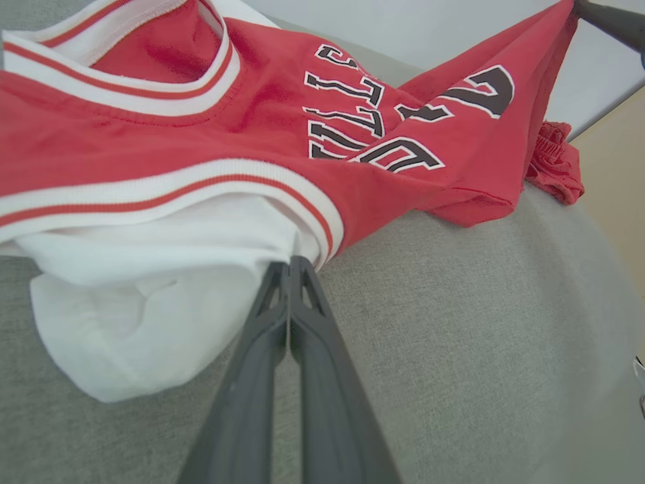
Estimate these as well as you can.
1. From the camera, how far is the spot at x=176, y=77? A rough figure will do.
Approximately 17 centimeters.
2. From the spot at x=179, y=81, how far is the spot at x=211, y=67? A rough figure will do.
Approximately 2 centimeters.
3. Which has more distance from the camera: the spot at x=618, y=163 or the spot at x=36, y=384?
The spot at x=618, y=163.
4. Less than 8 centimeters from the camera: is that where the spot at x=211, y=67 is? (yes/no)
No.
5. Give me the range from the camera to the spot at x=340, y=226. A rough figure will do.
Approximately 14 centimeters.
6. Estimate depth: the spot at x=179, y=81. A rough figure will do.
Approximately 17 centimeters.
